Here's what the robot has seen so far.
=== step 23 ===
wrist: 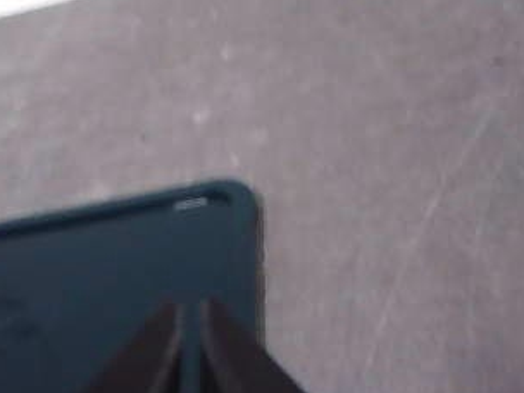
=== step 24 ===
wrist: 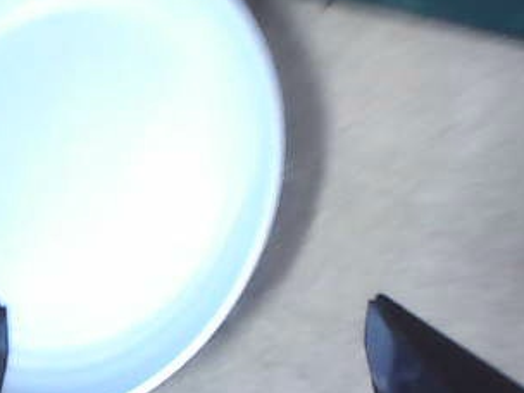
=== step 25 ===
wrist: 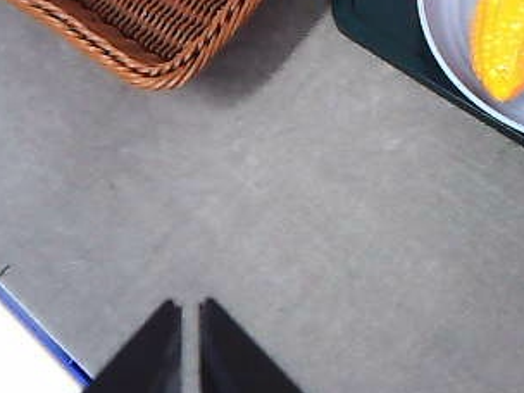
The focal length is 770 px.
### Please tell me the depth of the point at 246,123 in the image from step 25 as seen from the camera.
around 0.478m

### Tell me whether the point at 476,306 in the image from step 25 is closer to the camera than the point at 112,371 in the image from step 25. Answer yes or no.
no

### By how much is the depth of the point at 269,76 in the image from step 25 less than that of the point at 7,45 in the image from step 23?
0.208m

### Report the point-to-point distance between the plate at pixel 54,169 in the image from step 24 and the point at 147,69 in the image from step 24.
around 0.057m

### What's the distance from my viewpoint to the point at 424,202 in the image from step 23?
around 0.405m

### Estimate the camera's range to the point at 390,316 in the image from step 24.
around 0.116m

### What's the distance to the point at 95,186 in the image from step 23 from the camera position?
around 0.479m

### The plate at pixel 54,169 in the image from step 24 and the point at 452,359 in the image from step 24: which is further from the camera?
the plate at pixel 54,169 in the image from step 24

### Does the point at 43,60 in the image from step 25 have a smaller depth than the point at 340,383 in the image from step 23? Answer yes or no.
no

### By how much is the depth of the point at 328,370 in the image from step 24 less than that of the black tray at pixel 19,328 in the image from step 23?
0.110m

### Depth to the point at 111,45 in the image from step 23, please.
around 0.640m

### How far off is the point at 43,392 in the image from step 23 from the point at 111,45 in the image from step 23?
around 0.360m

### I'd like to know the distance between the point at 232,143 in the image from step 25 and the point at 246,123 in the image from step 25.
around 0.016m

